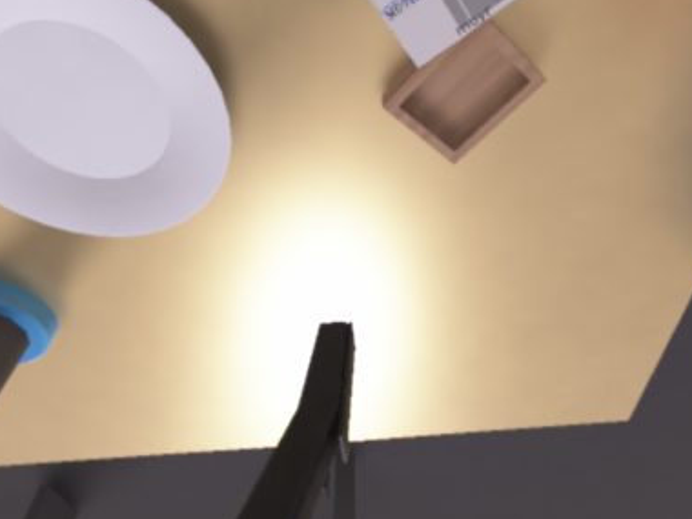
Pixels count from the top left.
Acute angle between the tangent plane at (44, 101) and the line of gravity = 90 deg
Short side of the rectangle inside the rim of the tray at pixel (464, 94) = 50 millimeters
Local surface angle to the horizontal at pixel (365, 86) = 0 deg
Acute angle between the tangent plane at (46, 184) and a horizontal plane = 21 deg
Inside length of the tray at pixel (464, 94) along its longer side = 64 millimeters
